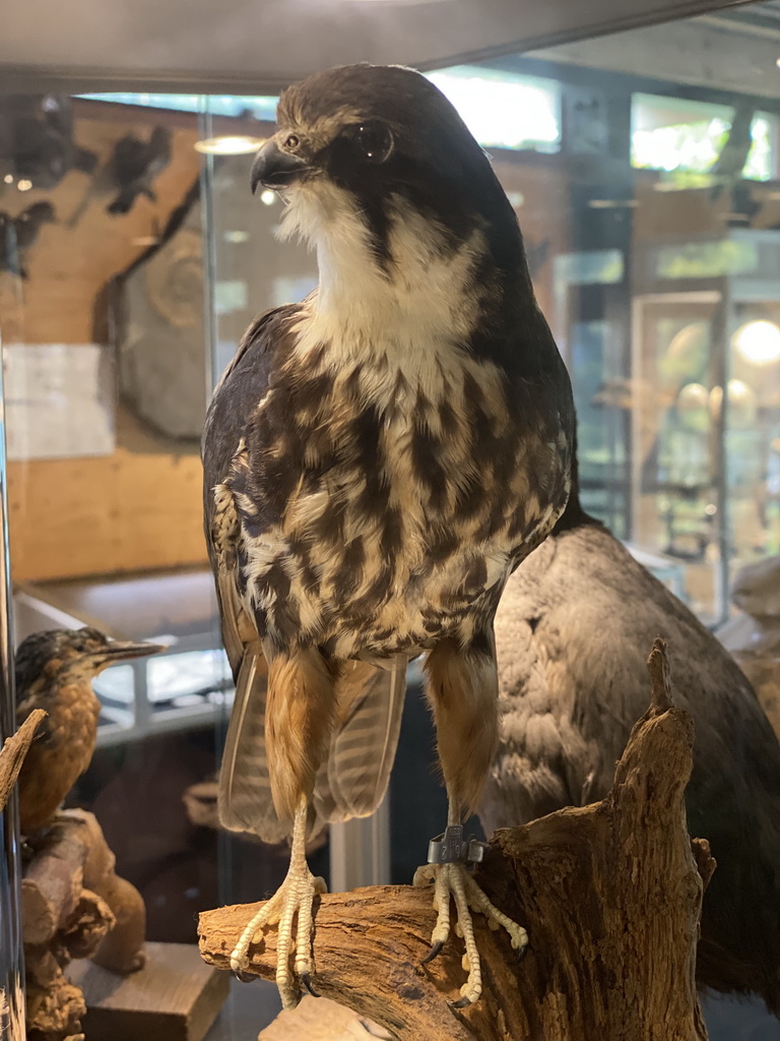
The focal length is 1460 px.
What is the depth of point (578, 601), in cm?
59.2
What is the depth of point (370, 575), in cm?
46.2
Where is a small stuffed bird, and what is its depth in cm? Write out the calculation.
Pixel: (65, 708)
Edge pixels: (31, 833), (83, 629)
Apparent size = √((83 - 31)² + (833 - 629)²) = 211 px
True size ≈ 8.5 cm
Depth = focal length · true size / apparent size = 1460 · 8.5 / 211 = 58.8 cm
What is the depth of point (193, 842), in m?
0.67
